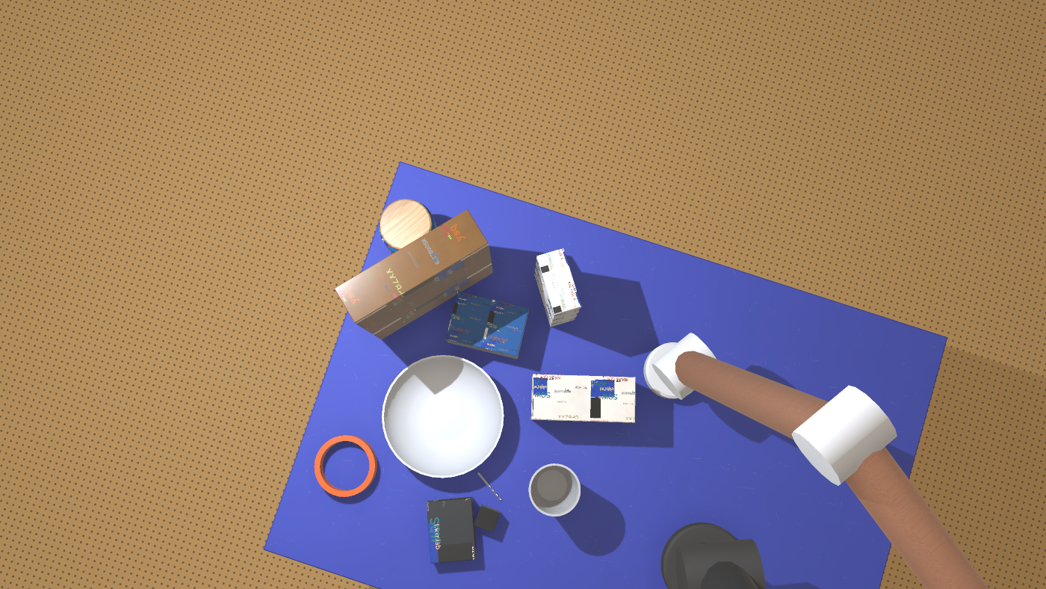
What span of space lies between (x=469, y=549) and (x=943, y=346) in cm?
80.8

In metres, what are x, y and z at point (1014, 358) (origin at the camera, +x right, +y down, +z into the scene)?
(1.078, 0.140, 2.177)

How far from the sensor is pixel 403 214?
1.462m

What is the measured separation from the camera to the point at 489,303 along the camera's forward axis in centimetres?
150.5

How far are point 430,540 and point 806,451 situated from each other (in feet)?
2.317

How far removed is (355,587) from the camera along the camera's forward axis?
2106 mm

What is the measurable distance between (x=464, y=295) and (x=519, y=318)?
9.1 centimetres

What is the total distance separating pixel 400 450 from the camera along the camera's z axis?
1509mm

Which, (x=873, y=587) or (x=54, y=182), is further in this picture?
(x=54, y=182)

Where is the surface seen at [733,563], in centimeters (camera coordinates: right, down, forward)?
(28.6, 36.7, 135.1)

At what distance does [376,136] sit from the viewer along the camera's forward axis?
87.96 inches

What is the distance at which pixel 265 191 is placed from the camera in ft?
7.271

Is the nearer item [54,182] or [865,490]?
[865,490]

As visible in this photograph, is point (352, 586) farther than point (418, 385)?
Yes

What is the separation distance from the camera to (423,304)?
148.1 centimetres

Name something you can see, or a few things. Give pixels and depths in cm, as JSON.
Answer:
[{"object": "box", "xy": [418, 276], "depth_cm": 131.6}, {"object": "jar", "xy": [404, 223], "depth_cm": 146.0}]

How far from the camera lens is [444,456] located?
153.2 centimetres

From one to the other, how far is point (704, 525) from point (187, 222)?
4.402 ft
